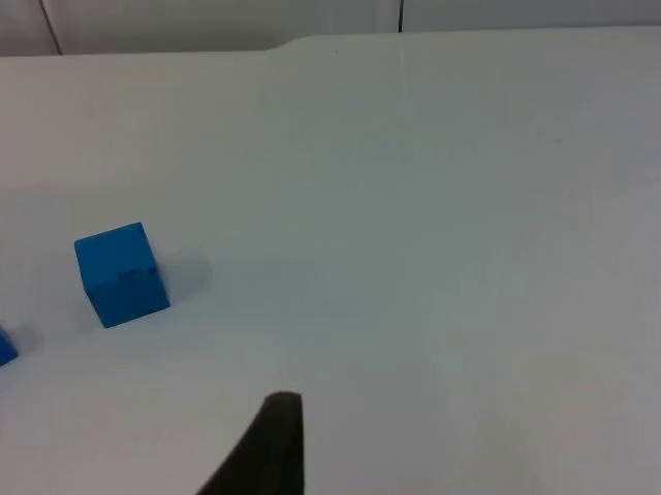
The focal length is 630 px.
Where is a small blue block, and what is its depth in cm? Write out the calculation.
Pixel: (122, 283)
Endpoints: (105, 232), (134, 317)
Size in the image = sqrt((134 - 105)^2 + (317 - 232)^2) = 90 px
Real size ≈ 6.6 cm
Depth = focal length * real size / size in the image = 630 * 6.6 / 90 = 46.2 cm
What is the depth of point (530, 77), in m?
0.669
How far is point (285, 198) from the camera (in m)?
0.556
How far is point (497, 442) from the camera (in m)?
0.403
